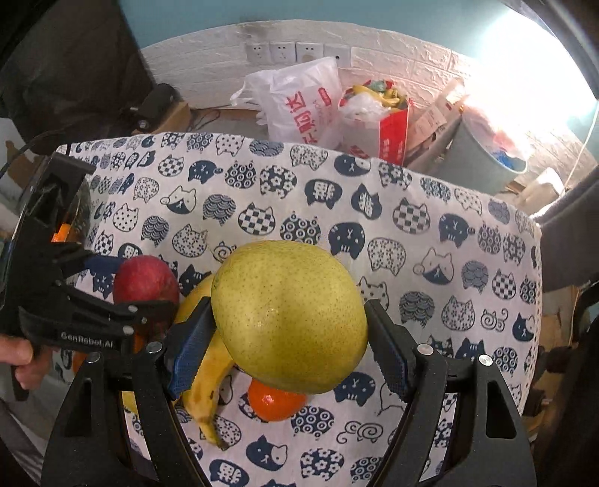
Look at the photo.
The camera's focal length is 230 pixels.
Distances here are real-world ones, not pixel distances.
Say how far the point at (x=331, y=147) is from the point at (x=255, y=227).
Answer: I get 56.9 cm.
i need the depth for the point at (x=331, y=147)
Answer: That's 69.8 cm.
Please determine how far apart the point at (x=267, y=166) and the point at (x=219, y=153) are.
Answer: The distance is about 7.3 cm.
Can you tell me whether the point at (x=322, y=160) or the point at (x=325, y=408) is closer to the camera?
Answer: The point at (x=325, y=408) is nearer the lens.
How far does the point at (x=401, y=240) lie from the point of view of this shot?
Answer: About 21.6 cm.
